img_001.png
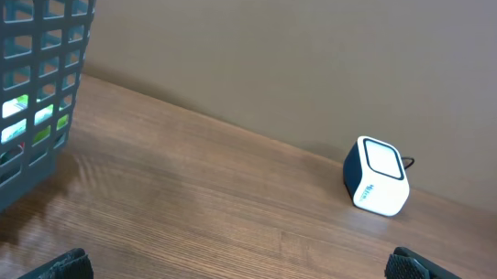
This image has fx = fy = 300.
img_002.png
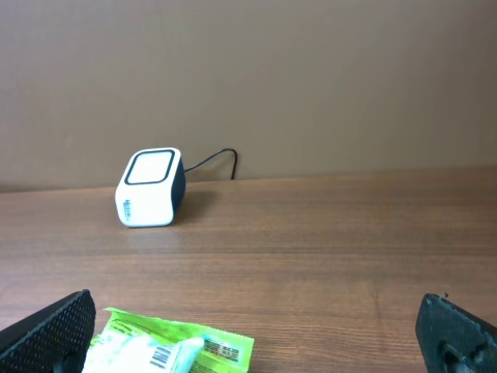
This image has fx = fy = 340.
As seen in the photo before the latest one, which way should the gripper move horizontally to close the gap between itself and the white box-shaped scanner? right
